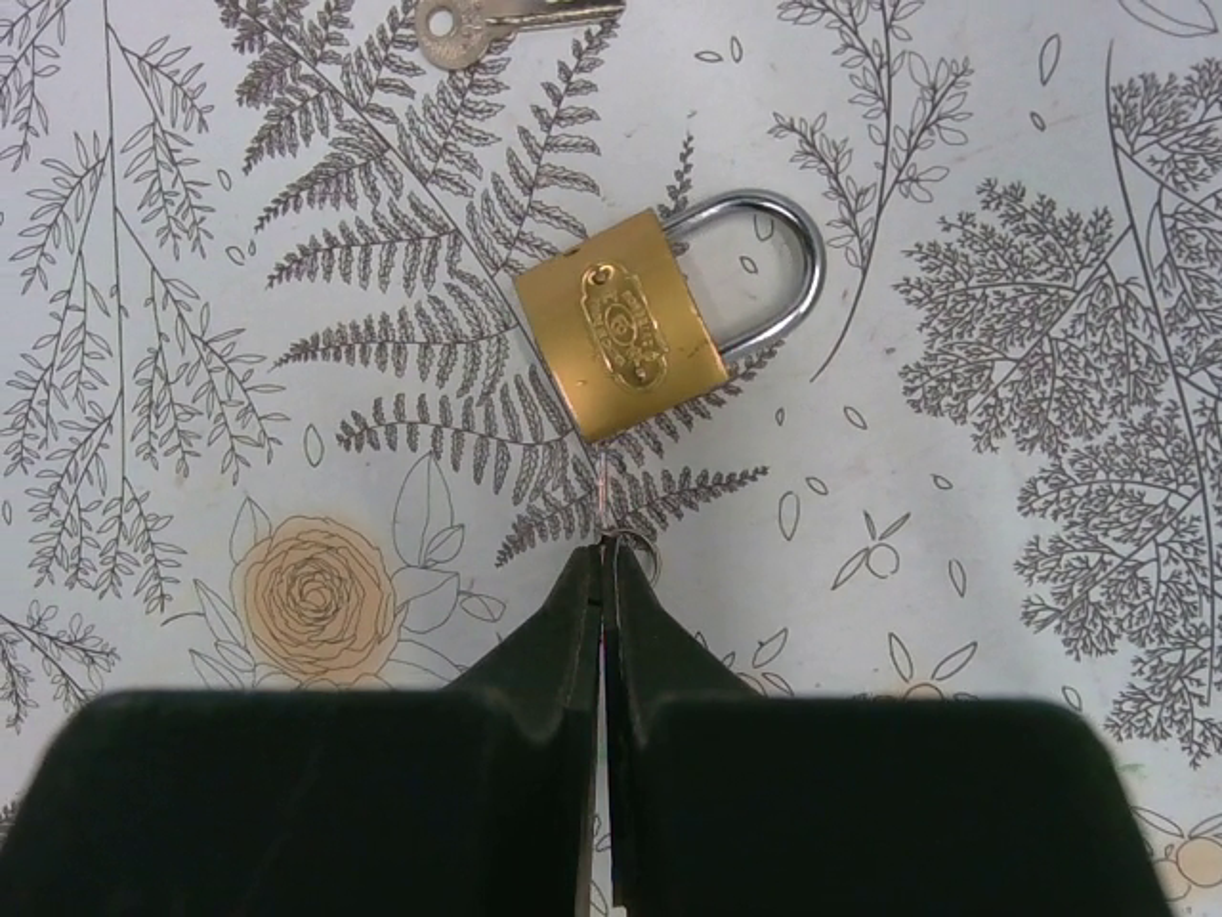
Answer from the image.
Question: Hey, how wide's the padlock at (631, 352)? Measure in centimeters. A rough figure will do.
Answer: That'd be about 4 centimeters.

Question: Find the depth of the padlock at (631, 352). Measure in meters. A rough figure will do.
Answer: Roughly 0.15 meters.

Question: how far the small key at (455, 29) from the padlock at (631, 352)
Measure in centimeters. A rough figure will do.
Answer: The distance is about 8 centimeters.

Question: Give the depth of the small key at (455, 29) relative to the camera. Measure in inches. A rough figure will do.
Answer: About 6 inches.

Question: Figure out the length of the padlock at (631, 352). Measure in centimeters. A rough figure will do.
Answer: I'd guess 6 centimeters.

